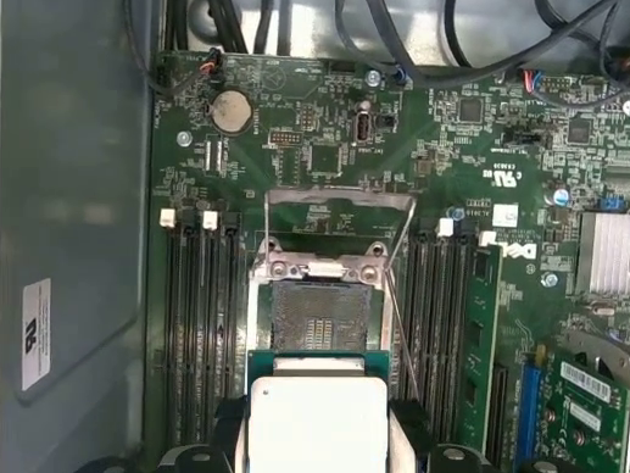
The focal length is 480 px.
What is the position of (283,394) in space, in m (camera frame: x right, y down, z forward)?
(-0.009, 0.047, 0.143)

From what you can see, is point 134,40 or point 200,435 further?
point 200,435

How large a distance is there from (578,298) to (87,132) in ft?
0.834

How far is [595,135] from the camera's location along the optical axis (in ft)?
0.851

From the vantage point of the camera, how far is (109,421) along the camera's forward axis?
0.213m

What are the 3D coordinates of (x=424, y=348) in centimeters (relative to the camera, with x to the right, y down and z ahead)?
(5.8, 5.9, 26.0)

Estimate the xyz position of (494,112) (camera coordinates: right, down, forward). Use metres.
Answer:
(0.094, -0.065, 0.255)

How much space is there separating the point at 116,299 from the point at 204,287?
0.163ft

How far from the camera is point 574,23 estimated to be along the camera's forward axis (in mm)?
235

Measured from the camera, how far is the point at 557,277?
0.866ft

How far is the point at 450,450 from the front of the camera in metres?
0.111

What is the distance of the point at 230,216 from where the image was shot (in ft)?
0.768

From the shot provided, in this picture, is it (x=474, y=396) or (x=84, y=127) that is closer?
(x=84, y=127)

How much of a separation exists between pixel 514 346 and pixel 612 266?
0.064m

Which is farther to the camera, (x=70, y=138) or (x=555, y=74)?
(x=555, y=74)

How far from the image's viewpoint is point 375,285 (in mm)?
255

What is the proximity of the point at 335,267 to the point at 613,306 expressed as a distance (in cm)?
15.3

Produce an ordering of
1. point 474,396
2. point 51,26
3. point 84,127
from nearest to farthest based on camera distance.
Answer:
point 51,26 → point 84,127 → point 474,396

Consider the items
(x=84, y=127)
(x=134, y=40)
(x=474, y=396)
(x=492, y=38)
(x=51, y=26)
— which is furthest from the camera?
(x=492, y=38)

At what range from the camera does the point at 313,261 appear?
0.249 m

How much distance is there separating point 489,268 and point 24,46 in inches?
8.14

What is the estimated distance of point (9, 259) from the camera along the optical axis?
12.2 centimetres

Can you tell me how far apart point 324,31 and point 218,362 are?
0.187 meters
